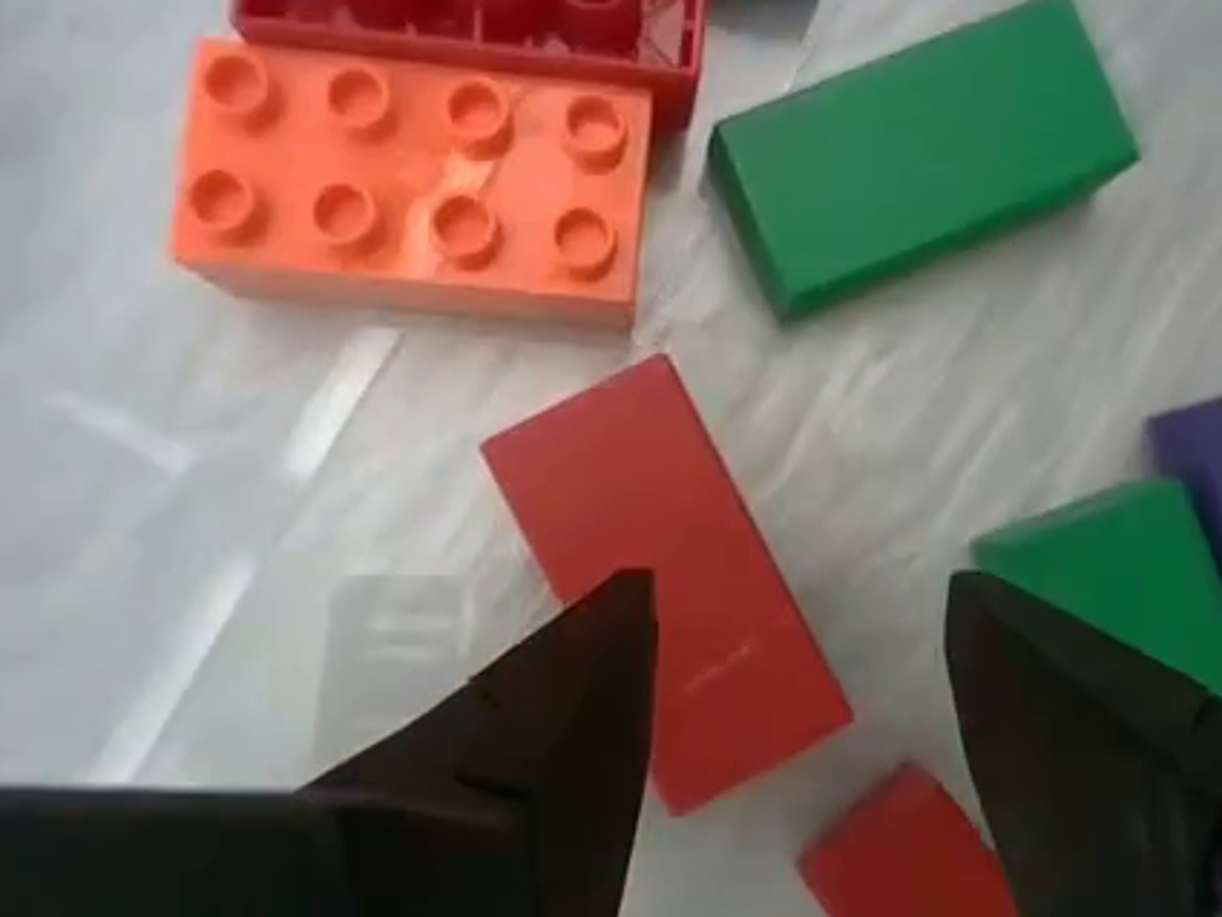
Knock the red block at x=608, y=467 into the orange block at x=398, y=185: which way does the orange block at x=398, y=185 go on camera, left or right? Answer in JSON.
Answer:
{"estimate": "left"}
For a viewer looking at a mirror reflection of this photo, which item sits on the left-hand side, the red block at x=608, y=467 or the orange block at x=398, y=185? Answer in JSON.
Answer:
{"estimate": "the red block"}
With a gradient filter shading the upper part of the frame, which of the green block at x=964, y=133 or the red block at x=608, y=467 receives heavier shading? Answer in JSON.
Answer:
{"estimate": "the green block"}
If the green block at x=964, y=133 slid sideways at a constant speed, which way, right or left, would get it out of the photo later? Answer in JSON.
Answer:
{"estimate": "left"}
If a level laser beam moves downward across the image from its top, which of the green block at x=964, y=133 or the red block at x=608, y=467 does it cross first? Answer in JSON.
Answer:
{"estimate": "the green block"}
